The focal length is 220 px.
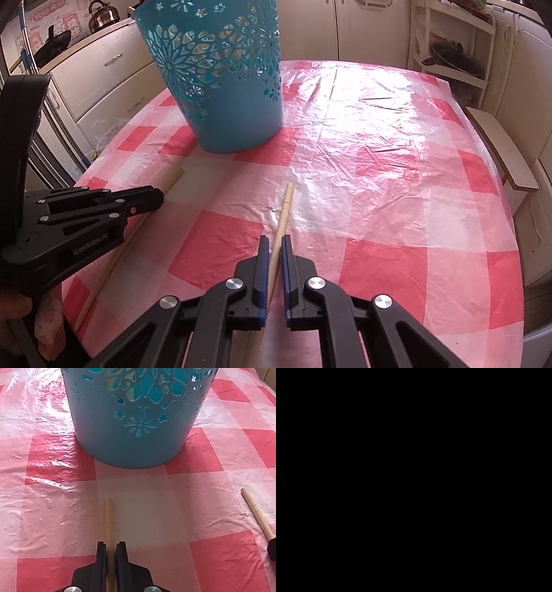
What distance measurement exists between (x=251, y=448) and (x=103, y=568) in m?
0.19

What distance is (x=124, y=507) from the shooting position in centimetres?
14.8

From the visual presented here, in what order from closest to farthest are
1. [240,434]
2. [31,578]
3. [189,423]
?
[31,578] → [189,423] → [240,434]

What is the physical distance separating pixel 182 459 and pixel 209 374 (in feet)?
0.27

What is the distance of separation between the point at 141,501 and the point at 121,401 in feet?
0.23

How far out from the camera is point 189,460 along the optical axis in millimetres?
185

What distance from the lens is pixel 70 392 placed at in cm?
13.5

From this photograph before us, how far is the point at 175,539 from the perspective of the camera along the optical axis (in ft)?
0.46

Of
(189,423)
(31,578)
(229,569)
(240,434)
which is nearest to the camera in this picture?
(31,578)

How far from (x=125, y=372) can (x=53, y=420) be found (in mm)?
119

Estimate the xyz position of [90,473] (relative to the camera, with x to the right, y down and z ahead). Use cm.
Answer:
(-3.5, -0.5, 16.3)

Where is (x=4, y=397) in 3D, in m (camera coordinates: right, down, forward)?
(-0.154, -0.101, 0.212)

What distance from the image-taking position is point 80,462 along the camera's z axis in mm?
168

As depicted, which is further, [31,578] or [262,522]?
[262,522]

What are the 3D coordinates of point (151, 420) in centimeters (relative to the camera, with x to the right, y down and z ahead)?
(0.9, -3.7, 13.2)

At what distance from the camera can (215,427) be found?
0.22 m

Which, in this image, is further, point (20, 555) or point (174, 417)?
point (174, 417)

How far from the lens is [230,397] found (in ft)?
0.88

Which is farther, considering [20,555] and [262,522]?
[262,522]

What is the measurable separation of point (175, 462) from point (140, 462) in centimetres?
3.3

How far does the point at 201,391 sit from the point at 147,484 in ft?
0.25

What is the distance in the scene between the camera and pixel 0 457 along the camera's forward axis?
0.16 meters

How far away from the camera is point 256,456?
0.664 feet
